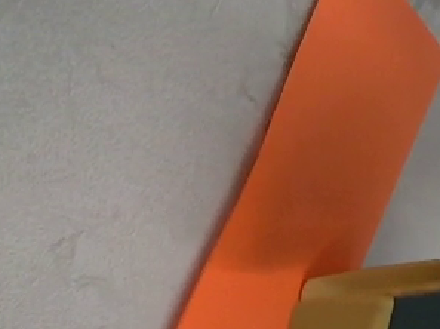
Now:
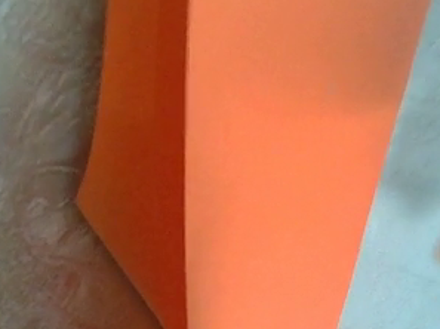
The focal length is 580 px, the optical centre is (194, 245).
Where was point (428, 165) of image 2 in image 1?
out of view
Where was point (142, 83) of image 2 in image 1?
[341, 220]
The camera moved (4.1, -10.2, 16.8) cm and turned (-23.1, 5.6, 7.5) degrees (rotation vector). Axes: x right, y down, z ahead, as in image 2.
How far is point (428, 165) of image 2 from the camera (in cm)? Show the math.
Same point in image 1: out of view, so can't triangulate
Depth ≈ 18.4 cm
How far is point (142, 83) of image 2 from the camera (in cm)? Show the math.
Same point in image 1: (341, 220)
Lens distortion: small
Without the rotation = (341, 220) rotated by (23.1, -5.6, -7.5) degrees = (273, -47)
Shift in x = 273 - 142 = 131 px
Pixels from centre = 273 - 194 = 79 px
Depth = (focal length · move right - pixels from centre · move ahead) / shift = (580 · 4.1 - 79 · 16.8) / 131 = (2378 - 1327.2) / 131 = 1050.8 / 131 = 8.0 cm
